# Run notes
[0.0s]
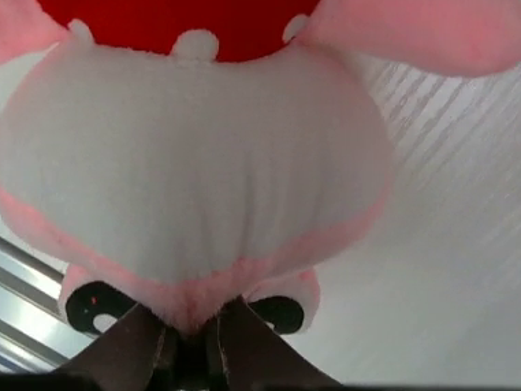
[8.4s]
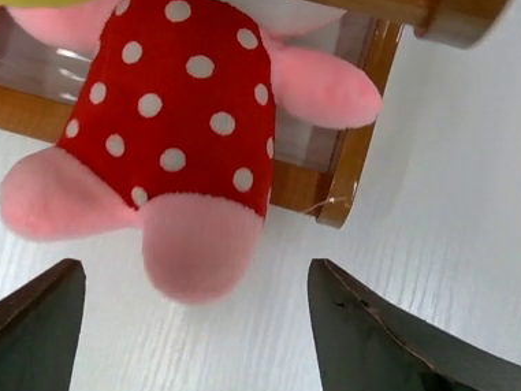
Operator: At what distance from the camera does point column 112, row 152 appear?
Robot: about 17.7 centimeters
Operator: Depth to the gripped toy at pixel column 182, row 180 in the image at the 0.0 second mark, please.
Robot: about 9.8 centimeters
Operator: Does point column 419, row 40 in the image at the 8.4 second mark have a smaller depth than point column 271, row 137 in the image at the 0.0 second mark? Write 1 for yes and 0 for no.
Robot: 0
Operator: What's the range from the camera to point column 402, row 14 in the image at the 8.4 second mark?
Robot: about 11.2 centimeters
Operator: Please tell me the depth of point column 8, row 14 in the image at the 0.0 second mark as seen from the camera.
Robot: about 10.0 centimeters
